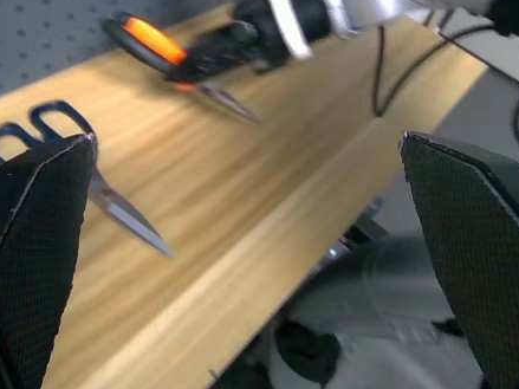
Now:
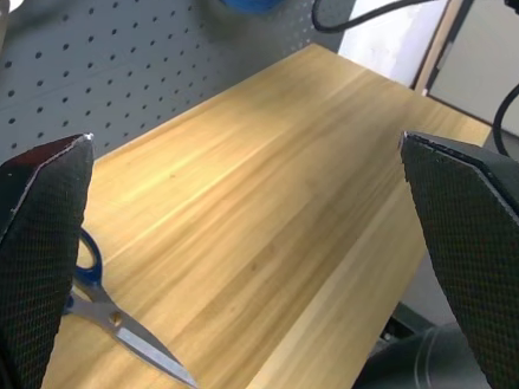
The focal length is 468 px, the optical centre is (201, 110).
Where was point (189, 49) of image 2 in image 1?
out of view
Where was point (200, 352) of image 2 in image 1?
[179, 231]
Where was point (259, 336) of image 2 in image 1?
[233, 223]
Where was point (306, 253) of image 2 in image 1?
[286, 159]
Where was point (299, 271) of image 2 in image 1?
[277, 174]
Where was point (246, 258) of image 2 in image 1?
[230, 158]
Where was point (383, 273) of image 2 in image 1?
[355, 184]
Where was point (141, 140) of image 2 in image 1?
hidden
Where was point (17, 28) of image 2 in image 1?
out of view
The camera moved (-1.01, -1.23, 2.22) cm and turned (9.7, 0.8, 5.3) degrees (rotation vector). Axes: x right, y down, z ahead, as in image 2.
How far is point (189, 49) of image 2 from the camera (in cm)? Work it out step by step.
Same point in image 1: out of view, so can't triangulate
Estimated depth ~ 48.3 cm
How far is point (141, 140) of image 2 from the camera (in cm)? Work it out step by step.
Same point in image 1: hidden, so can't triangulate
Estimated depth ~ 49.2 cm
